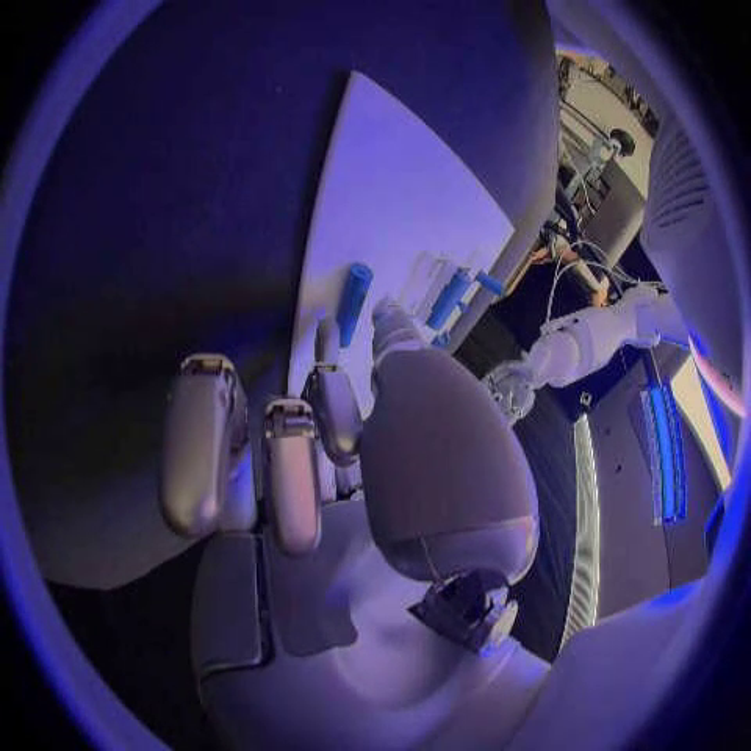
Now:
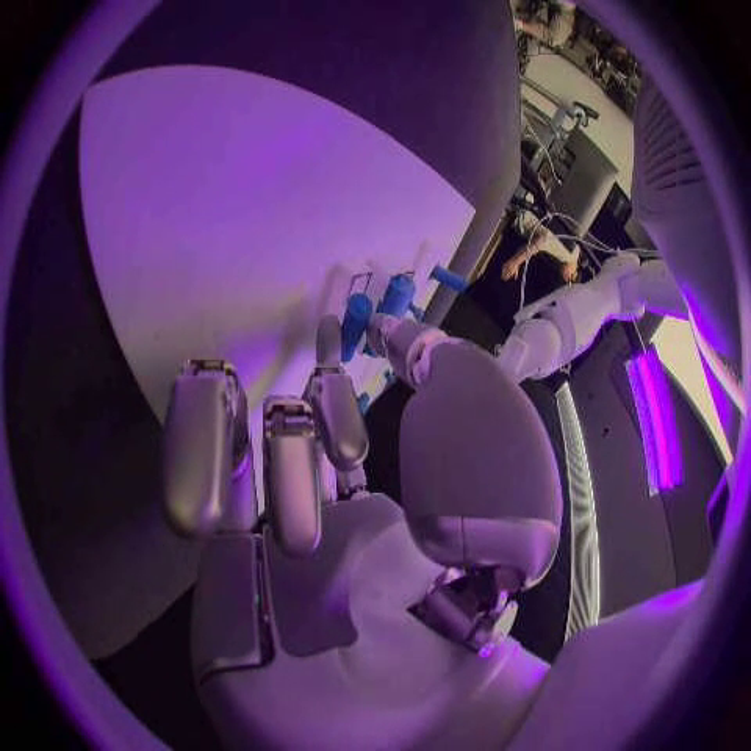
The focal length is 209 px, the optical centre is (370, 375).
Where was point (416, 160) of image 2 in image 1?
[483, 185]
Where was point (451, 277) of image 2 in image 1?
[492, 282]
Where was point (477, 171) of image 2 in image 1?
[520, 195]
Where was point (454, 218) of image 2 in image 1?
[493, 232]
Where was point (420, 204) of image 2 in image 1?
[479, 216]
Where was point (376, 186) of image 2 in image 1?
[459, 199]
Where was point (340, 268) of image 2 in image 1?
[428, 249]
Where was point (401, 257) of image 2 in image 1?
[461, 254]
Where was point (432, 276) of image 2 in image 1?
[476, 278]
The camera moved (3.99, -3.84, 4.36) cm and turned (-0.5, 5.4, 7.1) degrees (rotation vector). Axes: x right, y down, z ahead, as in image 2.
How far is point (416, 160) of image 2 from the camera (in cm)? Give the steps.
In image 1: (483, 185)
Lens distortion: too large to triangulate
Depth by eye ≈ 10.4 cm
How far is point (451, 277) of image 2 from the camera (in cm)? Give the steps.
In image 1: (492, 282)
Lens distortion: too large to triangulate
Depth by eye ≈ 23.3 cm
